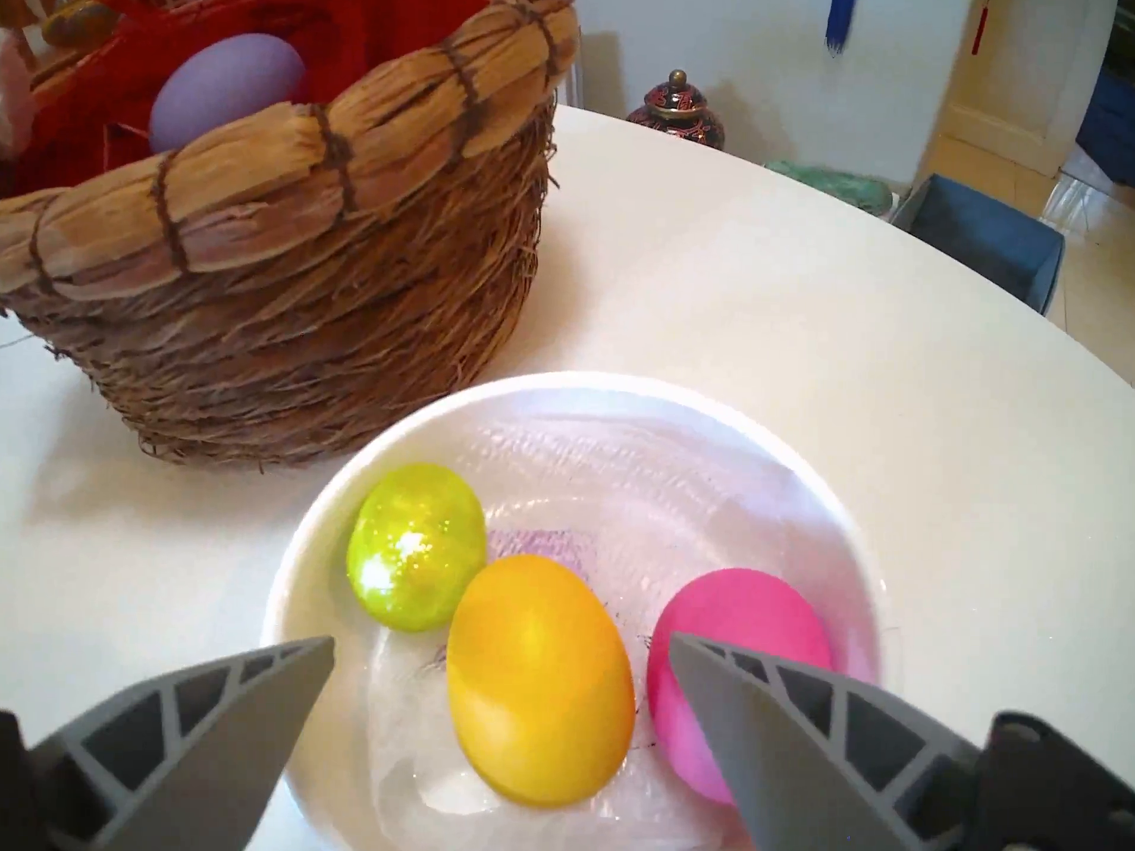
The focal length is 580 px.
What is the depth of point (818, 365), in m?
0.226
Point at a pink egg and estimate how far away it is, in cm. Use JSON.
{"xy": [737, 606], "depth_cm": 12.3}
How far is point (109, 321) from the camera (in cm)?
14.6
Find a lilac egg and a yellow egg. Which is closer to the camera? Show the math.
Lilac egg: at (246, 73), depth ~ 14.9 cm
Yellow egg: at (542, 692), depth ~ 11.2 cm
Depths: 11.2 < 14.9
Closer: yellow egg
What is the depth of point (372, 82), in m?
0.125
